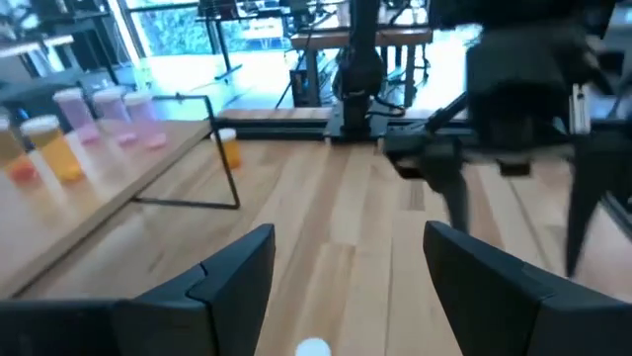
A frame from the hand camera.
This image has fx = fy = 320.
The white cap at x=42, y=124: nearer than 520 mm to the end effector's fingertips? yes
